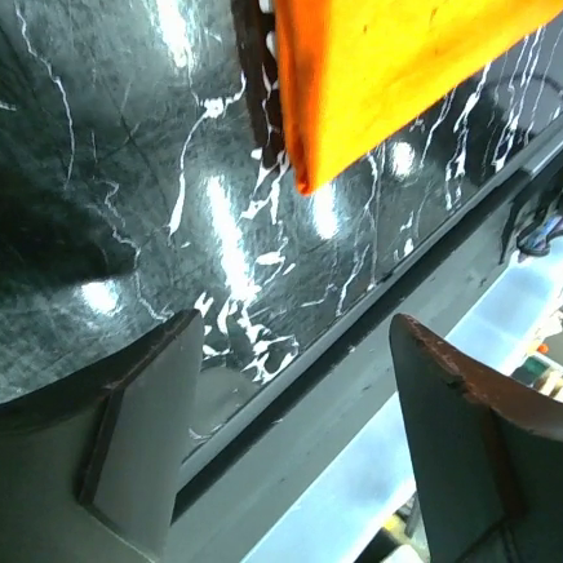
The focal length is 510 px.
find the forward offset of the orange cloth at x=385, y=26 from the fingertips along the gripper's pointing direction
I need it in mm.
Approximately 76 millimeters.
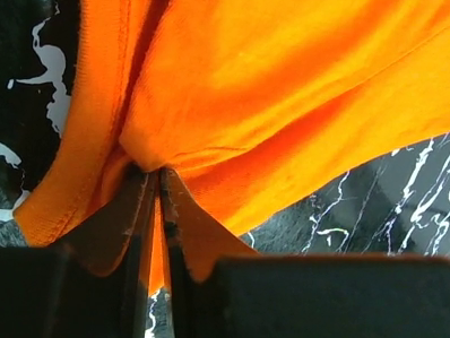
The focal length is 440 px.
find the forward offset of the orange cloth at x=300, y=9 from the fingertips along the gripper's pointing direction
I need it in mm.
Approximately 31 millimeters.
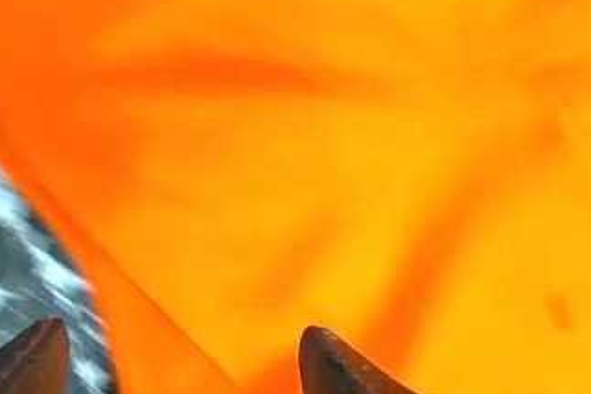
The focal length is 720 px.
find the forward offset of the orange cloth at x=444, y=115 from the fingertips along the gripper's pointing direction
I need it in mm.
Approximately 128 millimeters.
